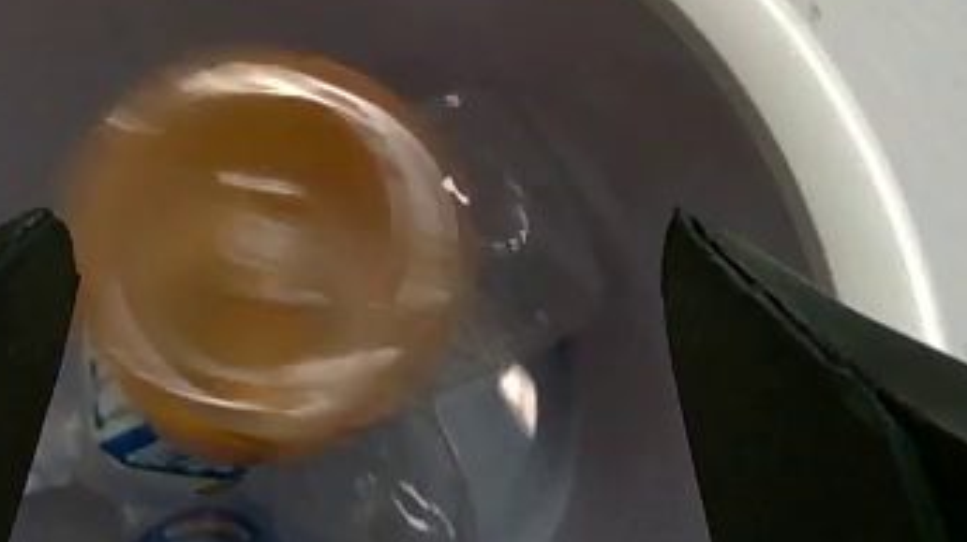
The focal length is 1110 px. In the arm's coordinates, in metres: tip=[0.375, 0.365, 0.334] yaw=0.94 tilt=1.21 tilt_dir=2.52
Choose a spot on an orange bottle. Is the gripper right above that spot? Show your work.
Orange bottle: pixel (260, 209)
Going straight down, the gripper lands at: (418, 399)
Gap right in the picture ~ -0.024 m
Gap up in the picture ~ 0.016 m
Picture right, in the arm's axes = (cos(yaw), sin(yaw)) = (cos(0.94), sin(0.94)) = (0.590, 0.808)
Picture up, in the arm's axes = (-sin(yaw), cos(yaw)) = (-0.808, 0.590)
Move = gap right * picture right + gap up * picture up = -0.024 * (0.590, 0.808) + 0.016 * (-0.808, 0.590) = (-0.027, -0.010) m
New position = tip + move = (0.375, 0.365) + (-0.027, -0.010) = (0.348, 0.355) m
Length of the move = sqrt((-0.027)**2 + (-0.010)**2) = 0.029 m
Lined up (within 0.02 m)? 0.029 >= 0.02, so no
